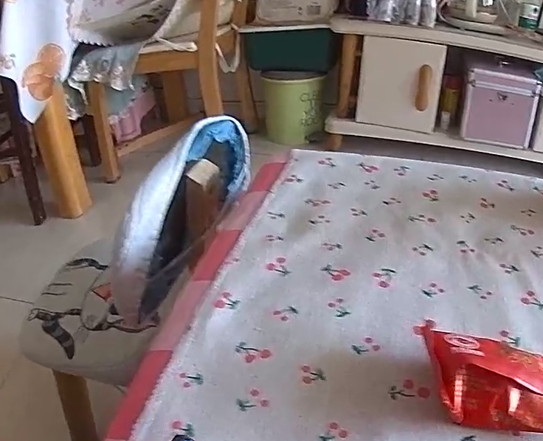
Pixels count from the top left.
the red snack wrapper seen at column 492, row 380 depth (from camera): 7 inches
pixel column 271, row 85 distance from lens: 58 inches
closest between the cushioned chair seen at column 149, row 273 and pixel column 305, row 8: the cushioned chair seen at column 149, row 273
